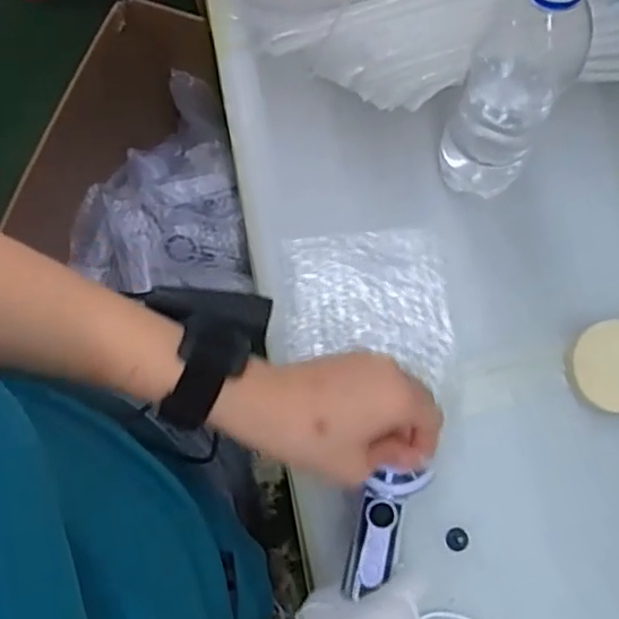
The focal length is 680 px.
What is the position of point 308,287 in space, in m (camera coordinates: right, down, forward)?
(-0.001, -0.016, 0.507)

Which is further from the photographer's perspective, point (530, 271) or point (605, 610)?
point (530, 271)

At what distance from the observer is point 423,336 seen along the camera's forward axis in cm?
49.1

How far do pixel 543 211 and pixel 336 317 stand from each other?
0.606ft

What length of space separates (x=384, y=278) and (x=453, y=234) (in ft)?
0.214

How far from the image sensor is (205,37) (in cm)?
99.7

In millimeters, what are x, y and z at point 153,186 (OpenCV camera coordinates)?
(-236, -187, 1038)

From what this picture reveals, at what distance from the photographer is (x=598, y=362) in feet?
1.565

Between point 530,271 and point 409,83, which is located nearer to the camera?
point 409,83

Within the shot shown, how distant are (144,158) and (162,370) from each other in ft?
2.721

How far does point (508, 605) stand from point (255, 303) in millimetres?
268

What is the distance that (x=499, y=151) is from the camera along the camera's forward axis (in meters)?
0.464

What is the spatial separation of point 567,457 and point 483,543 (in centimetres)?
8.6

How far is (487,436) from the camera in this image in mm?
498

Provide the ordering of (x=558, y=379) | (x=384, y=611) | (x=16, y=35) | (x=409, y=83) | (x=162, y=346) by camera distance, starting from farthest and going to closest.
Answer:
(x=16, y=35) → (x=558, y=379) → (x=409, y=83) → (x=384, y=611) → (x=162, y=346)

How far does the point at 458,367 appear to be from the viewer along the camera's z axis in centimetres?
48.6

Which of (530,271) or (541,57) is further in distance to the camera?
(530,271)

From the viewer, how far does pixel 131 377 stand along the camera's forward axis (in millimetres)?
333

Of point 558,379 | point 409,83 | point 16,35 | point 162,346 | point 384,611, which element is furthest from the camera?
point 16,35

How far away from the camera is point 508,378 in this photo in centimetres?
49.9

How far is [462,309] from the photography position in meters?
0.502

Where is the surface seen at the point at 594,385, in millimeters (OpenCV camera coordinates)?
(201, 53, 479)

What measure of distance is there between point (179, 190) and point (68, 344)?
0.746m
